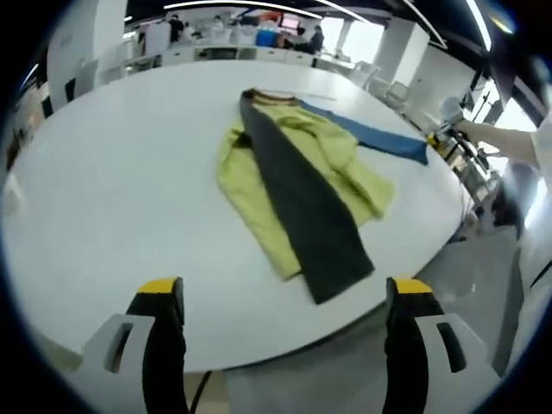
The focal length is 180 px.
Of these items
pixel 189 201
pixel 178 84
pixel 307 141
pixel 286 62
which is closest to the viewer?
pixel 189 201

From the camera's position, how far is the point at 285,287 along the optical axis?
169 millimetres

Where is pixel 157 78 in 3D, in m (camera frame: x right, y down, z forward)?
(-0.541, -0.533, 0.506)

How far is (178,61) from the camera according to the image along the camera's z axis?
140.4cm

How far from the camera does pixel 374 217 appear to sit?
9.98 inches

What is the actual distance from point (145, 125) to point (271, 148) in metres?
0.293

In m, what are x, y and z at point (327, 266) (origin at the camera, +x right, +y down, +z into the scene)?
(0.048, 0.071, 0.188)

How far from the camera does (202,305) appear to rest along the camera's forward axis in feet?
0.458

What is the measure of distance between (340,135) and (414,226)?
0.235m

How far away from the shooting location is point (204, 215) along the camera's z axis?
0.200m

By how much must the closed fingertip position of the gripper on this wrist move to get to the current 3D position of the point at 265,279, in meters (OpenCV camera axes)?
(-0.015, 0.027, 0.046)

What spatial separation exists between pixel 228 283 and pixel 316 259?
0.097 m

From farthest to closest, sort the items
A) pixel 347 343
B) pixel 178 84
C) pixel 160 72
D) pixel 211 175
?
pixel 160 72, pixel 178 84, pixel 211 175, pixel 347 343

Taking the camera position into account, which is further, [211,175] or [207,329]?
[211,175]

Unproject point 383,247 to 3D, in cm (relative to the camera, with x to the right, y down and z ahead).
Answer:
(14.0, 6.3, 22.4)

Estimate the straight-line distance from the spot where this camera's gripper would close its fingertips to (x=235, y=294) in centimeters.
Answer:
6.5

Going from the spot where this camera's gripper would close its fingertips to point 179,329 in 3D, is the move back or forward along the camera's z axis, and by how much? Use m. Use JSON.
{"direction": "back", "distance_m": 0.057}

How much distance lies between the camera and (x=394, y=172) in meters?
0.352

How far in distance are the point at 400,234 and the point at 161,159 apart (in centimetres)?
39.6

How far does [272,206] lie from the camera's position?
0.734ft

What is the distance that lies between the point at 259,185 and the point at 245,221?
5.7cm

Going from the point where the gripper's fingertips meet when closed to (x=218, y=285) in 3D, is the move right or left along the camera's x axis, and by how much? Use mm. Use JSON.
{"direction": "left", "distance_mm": 60}

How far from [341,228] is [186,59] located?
7.954 feet

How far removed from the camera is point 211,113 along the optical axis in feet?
1.132

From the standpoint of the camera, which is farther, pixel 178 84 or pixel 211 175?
pixel 178 84

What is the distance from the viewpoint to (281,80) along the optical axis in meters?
0.595

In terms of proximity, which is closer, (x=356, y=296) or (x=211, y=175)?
(x=356, y=296)
